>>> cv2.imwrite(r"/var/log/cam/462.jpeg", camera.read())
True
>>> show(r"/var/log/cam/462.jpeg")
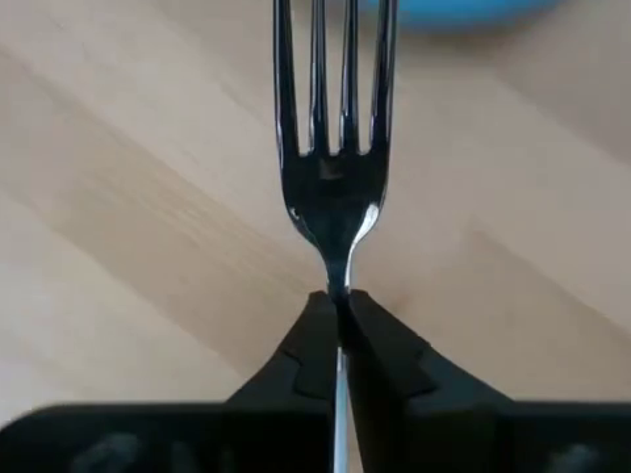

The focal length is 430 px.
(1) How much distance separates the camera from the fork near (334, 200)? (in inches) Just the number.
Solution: 4.1
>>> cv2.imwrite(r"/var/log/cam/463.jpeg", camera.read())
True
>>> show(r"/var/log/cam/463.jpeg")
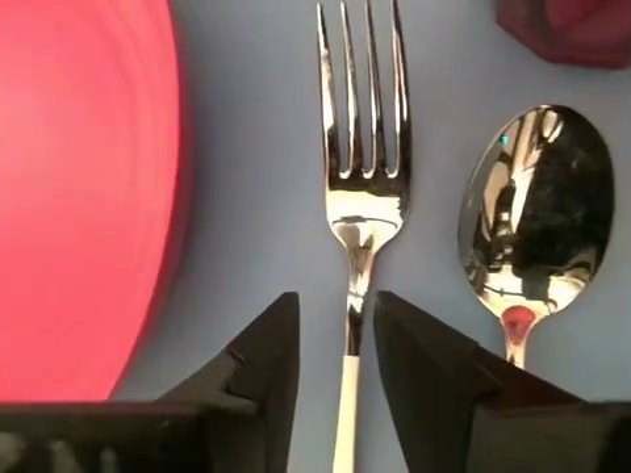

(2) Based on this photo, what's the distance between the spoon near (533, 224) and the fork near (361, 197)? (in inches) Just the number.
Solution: 1.8
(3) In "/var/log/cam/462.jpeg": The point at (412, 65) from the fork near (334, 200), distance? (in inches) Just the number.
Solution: 2.8
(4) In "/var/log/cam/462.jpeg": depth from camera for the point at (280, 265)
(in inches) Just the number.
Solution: 6.0
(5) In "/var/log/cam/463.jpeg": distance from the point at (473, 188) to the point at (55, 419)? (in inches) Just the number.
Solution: 4.1
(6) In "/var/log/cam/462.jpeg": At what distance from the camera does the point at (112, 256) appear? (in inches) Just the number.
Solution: 6.1
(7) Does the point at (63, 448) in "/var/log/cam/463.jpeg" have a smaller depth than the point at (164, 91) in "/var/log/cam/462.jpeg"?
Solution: yes
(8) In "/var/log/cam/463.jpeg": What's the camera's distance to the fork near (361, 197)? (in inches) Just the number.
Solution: 4.8
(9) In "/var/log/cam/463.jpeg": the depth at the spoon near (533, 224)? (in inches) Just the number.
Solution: 4.1
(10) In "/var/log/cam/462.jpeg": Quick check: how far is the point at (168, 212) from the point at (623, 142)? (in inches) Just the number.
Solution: 6.2
